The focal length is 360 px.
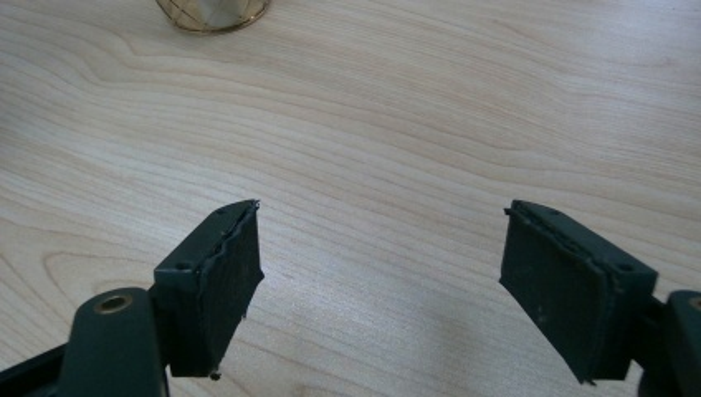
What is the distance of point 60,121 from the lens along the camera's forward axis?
185mm

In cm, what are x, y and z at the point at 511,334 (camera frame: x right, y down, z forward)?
(5.7, 4.8, 12.6)

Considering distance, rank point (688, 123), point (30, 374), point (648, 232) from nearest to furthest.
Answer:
point (30, 374) < point (648, 232) < point (688, 123)

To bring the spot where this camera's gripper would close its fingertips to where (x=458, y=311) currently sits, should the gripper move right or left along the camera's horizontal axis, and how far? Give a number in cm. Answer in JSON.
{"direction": "right", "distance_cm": 3.1}

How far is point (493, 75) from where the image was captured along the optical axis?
7.62 inches

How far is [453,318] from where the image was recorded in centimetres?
12.9

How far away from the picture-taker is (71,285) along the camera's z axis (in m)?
0.139

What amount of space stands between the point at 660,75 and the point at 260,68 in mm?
216

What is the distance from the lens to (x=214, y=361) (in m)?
0.070

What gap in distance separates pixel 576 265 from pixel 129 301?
0.084 meters

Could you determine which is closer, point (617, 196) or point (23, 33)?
point (617, 196)

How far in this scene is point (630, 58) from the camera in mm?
197

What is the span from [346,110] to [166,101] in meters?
0.096

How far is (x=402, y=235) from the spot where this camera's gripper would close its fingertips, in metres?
0.037

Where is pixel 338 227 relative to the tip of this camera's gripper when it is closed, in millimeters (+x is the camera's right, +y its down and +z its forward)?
(-14, 6, 37)

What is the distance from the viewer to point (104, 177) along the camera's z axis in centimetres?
16.6

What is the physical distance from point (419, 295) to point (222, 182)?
98mm

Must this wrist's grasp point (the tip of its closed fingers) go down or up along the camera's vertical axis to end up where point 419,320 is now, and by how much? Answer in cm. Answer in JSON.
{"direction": "down", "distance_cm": 3.7}

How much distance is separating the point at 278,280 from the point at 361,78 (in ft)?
0.383

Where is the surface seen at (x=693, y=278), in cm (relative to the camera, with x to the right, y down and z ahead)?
(12.9, 3.0, 13.4)

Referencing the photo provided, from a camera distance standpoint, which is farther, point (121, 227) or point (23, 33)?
point (23, 33)

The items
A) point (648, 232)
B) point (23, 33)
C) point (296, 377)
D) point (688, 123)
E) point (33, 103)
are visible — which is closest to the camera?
point (296, 377)

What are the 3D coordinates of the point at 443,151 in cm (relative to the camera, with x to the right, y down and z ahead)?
(4.4, -2.2, 16.8)

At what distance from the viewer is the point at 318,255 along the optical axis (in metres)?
0.143

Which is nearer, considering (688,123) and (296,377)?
(296,377)

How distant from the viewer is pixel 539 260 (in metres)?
0.080

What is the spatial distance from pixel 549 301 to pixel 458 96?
13.2 centimetres
